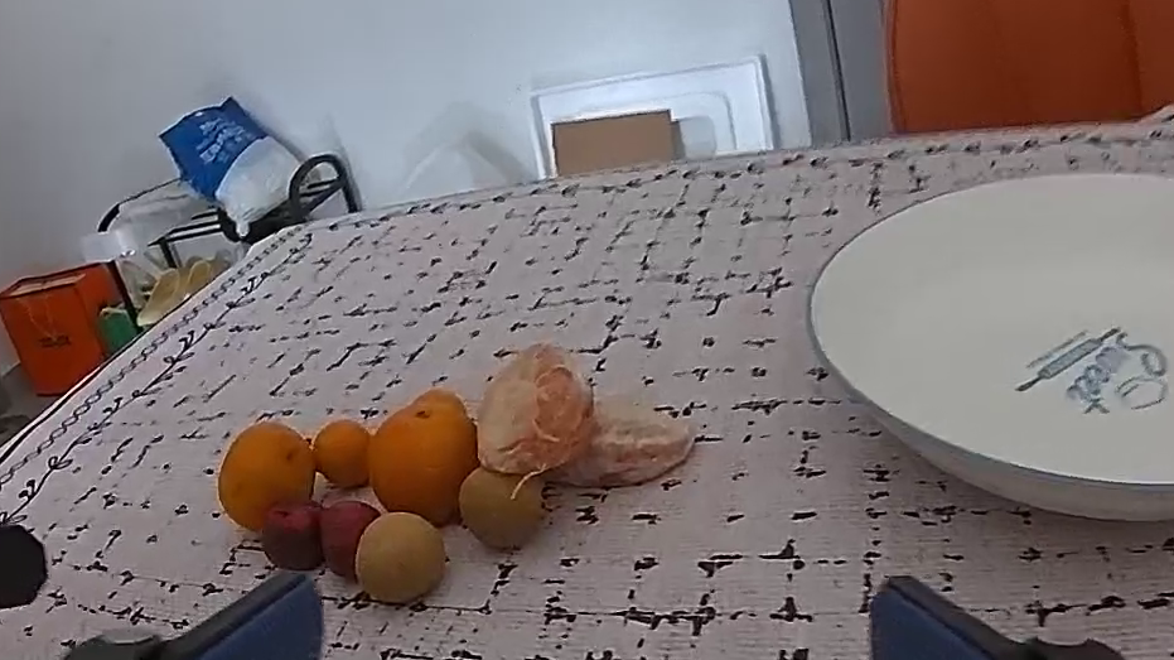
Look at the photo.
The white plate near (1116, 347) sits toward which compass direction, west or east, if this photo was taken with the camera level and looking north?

east

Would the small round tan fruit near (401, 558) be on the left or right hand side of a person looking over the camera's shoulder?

left

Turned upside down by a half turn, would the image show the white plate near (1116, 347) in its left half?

yes

